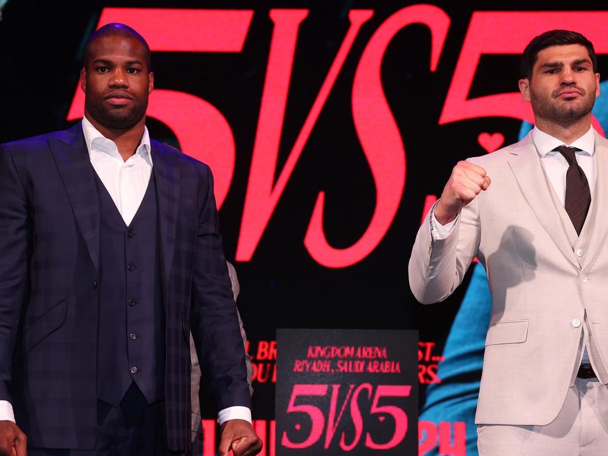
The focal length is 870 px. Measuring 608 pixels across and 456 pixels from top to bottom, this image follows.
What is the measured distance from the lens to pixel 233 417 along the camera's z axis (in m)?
2.18

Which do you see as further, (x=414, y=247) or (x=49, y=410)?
(x=414, y=247)

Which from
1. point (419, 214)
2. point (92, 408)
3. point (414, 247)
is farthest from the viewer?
point (419, 214)

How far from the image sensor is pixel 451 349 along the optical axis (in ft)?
14.8

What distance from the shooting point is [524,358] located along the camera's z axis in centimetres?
245

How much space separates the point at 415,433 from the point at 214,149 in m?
1.84

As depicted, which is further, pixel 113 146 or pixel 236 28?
pixel 236 28

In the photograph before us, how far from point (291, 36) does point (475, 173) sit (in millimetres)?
2662

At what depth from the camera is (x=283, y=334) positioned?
13.3 ft

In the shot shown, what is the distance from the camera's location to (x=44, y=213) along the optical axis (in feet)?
7.02

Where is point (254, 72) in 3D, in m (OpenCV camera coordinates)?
(-0.27, -0.84, 4.72)

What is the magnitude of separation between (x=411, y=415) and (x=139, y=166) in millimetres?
2223

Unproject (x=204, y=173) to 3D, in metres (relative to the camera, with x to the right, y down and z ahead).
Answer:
(-0.28, -0.15, 2.44)

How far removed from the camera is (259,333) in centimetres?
458

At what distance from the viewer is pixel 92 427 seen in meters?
2.05

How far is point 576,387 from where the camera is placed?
239cm

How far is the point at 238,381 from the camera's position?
2.23 meters

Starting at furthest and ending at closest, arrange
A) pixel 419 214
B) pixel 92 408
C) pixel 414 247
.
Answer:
1. pixel 419 214
2. pixel 414 247
3. pixel 92 408

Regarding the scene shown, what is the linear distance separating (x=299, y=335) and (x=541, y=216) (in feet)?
5.91

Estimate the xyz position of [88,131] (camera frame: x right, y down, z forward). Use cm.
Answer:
(-58, -26, 235)

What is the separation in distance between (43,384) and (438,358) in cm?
279

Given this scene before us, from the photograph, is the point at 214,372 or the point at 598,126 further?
the point at 598,126

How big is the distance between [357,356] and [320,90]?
4.85 ft
